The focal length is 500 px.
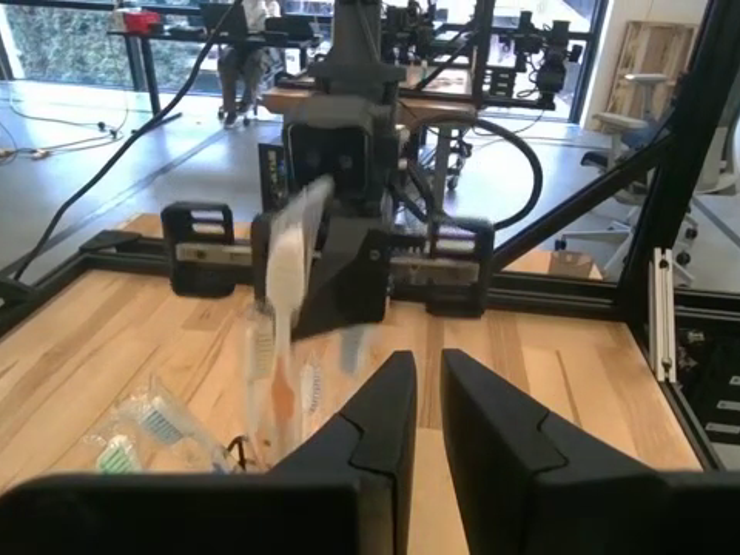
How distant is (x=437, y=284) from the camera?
277 mm

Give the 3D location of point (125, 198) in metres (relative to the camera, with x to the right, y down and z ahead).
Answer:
(-1.460, -0.475, 3.024)

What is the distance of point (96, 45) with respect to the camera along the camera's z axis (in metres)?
4.438

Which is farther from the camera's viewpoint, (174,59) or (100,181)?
(174,59)

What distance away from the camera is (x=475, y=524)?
0.259ft

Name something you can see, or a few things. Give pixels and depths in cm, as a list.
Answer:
- wrapped toothbrush (144,432): 23.3 cm

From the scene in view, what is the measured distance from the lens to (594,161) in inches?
91.73

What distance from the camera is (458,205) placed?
118.05 inches

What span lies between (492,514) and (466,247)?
209 mm

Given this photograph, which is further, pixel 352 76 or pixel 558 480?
pixel 352 76

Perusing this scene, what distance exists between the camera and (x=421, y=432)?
45.9cm

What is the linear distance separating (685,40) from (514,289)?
13.988ft

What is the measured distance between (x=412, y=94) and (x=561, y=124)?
3.405 metres

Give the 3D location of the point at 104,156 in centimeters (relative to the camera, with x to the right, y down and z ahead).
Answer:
(-194.2, -88.5, 369.8)

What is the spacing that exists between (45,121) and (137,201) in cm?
191.9

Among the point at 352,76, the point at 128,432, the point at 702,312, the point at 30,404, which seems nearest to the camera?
the point at 128,432

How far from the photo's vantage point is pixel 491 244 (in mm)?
263

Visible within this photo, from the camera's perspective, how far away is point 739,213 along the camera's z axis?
3.202 metres
